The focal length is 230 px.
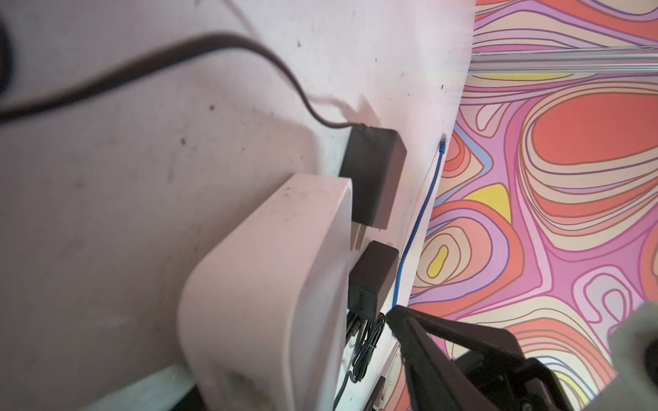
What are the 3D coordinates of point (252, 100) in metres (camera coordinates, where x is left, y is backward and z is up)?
(0.024, -0.069, 0.029)

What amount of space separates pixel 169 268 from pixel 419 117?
0.263 metres

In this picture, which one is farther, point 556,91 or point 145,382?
point 556,91

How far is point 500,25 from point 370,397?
0.778m

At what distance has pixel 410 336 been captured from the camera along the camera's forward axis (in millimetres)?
97

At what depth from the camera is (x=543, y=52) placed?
560mm

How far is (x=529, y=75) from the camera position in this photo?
0.588 metres

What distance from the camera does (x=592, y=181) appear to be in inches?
20.19

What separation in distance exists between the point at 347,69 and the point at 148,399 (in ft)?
0.436

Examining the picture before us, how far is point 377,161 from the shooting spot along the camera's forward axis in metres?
0.118

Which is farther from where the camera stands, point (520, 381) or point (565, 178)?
point (565, 178)

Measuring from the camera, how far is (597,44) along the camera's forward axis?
0.505 m

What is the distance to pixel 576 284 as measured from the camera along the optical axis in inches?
20.04

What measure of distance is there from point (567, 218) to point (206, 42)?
2.442ft

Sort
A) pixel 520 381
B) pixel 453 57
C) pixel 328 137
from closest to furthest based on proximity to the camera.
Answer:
pixel 328 137 → pixel 520 381 → pixel 453 57

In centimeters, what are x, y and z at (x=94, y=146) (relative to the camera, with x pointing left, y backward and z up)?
(4.4, -4.3, 1.0)

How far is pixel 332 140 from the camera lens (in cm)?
11.3

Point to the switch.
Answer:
[270, 285]
